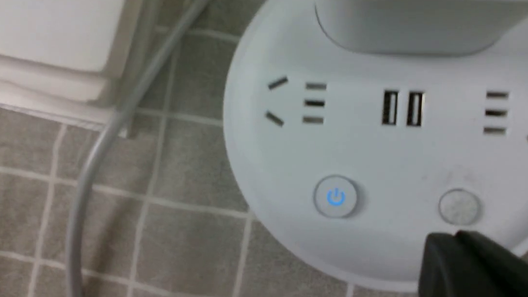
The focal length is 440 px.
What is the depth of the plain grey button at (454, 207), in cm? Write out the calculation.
True size ≈ 1.4 cm
Edge pixels: (438, 207), (481, 207)
Apparent size = 481 − 438 = 43 px
Distance = focal length × true size ÷ apparent size = 440 × 1.4 ÷ 43 = 14.3 cm
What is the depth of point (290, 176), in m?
0.160
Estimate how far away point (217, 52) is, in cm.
19.2
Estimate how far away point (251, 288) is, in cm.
18.9
